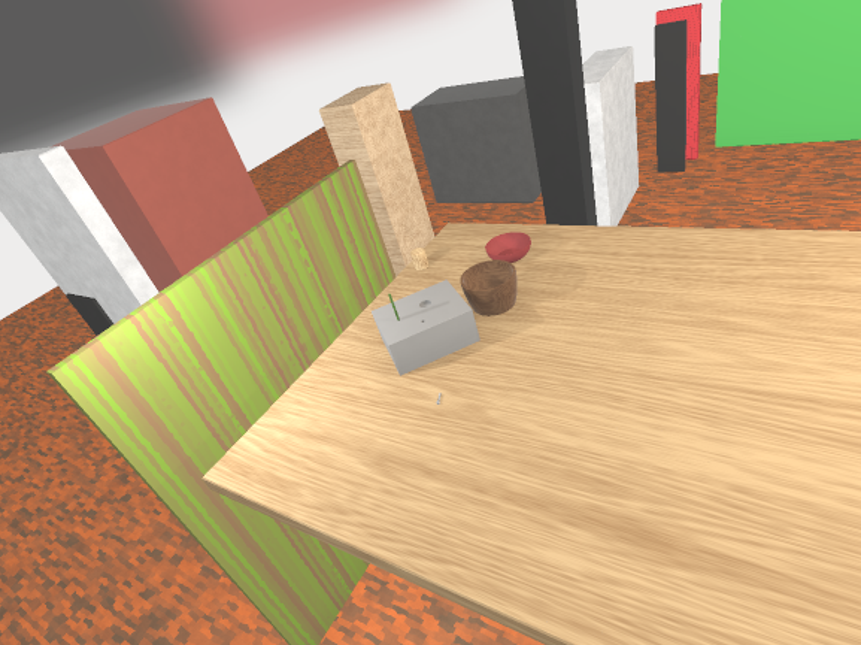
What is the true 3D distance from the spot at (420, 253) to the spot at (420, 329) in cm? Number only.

32.0

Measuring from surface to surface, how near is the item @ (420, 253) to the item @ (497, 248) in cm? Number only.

13.7

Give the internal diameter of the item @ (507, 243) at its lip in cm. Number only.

9.2

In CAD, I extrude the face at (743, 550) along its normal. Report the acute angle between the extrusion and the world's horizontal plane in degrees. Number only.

90

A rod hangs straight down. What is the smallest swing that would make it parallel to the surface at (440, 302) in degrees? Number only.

90

